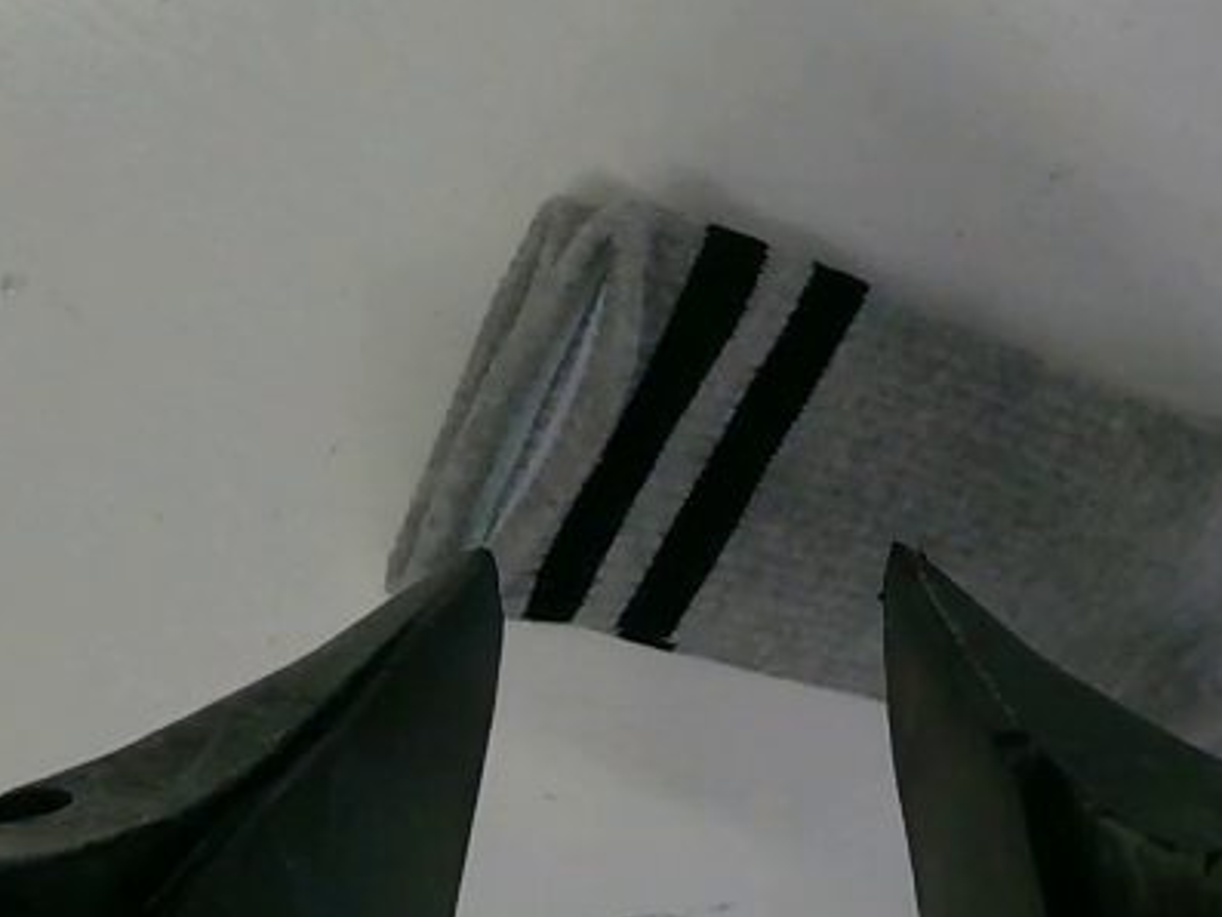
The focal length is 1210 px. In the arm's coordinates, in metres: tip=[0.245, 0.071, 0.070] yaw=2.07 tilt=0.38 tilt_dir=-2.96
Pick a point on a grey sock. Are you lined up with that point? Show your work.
Grey sock: at (694, 441)
Going straight down, the gripper lands at: (658, 386)
Offset right in the image ~ 0.006 m
Offset up in the image ~ -0.011 m
Image right, in the arm's axes = (cos(yaw), sin(yaw)) = (cos(2.07), sin(2.07)) = (-0.479, 0.878)
Image up, in the arm's axes = (-sin(yaw), cos(yaw)) = (-0.878, -0.479)
Move = offset right * image right + offset up * image up = 0.006 * (-0.479, 0.878) + (-0.011) * (-0.878, -0.479) = (0.007, 0.011) m
New position = tip + move = (0.245, 0.071) + (0.007, 0.011) = (0.252, 0.082) m
Length of the move = sqrt(0.007**2 + 0.011**2) = 0.013 m
Lined up (within 0.02 m)? 0.013 < 0.02, so yes
